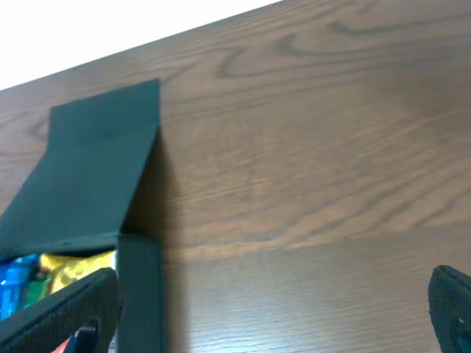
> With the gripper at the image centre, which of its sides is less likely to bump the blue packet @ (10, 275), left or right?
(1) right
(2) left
1
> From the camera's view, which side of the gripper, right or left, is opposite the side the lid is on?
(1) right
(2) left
1
